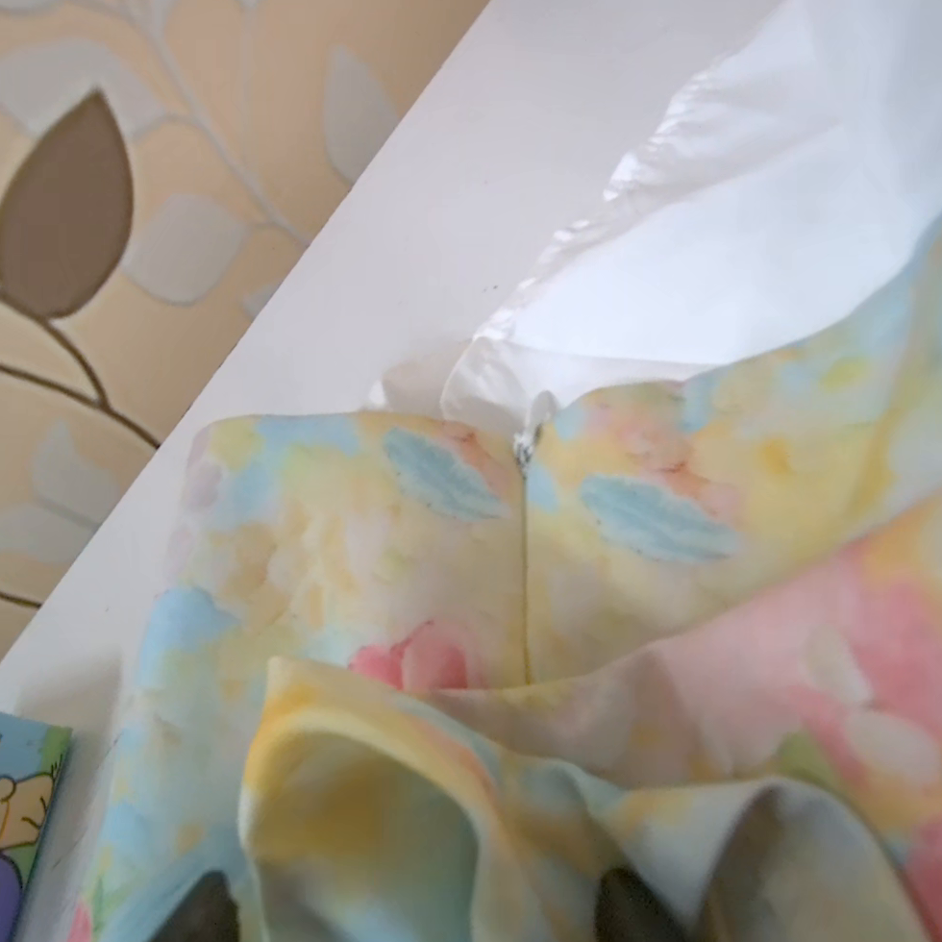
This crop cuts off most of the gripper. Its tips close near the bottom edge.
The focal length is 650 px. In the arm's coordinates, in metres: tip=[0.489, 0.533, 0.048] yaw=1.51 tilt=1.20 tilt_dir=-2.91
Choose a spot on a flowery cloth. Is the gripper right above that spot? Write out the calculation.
Flowery cloth: at (912, 576)
Where the gripper would land: (523, 933)
Offset right in the image ≈ 0.073 m
Offset up in the image ≈ 0.029 m
Image right, in the arm's axes = (cos(yaw), sin(yaw)) = (cos(1.51), sin(1.51)) = (0.061, 0.998)
Image up, in the arm's axes = (-sin(yaw), cos(yaw)) = (-0.998, 0.061)
Move = offset right × image right + offset up × image up = 0.073 × (0.061, 0.998) + 0.029 × (-0.998, 0.061) = (-0.024, 0.075) m
Goal = tip + move = (0.489, 0.533) + (-0.024, 0.075) = (0.465, 0.608) m
Length of the move = √((-0.024)² + 0.075²) = 0.079 m
Lined up (within 0.02 m)? 0.079 ≥ 0.02, so no
